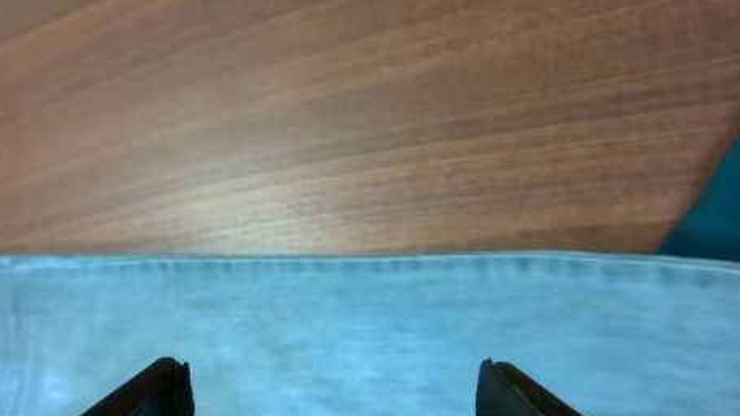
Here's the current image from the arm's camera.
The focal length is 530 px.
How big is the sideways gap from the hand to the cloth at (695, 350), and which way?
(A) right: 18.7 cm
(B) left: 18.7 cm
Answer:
(A) right: 18.7 cm
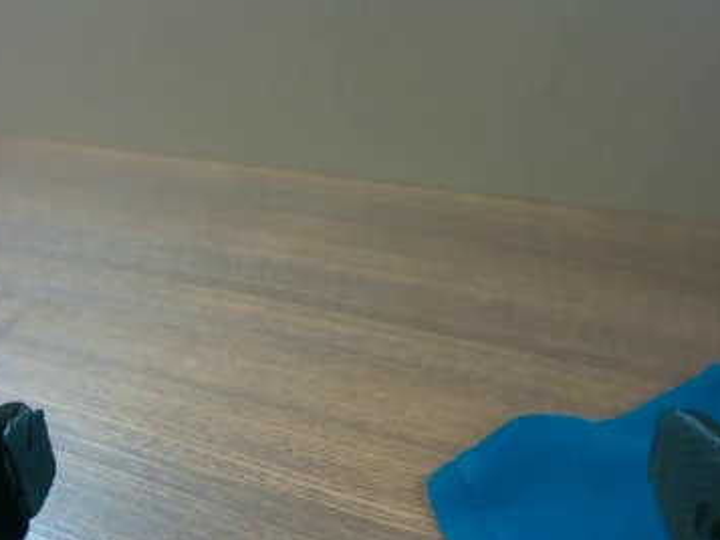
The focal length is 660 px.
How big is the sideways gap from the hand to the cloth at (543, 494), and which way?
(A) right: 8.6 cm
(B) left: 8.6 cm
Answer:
(A) right: 8.6 cm
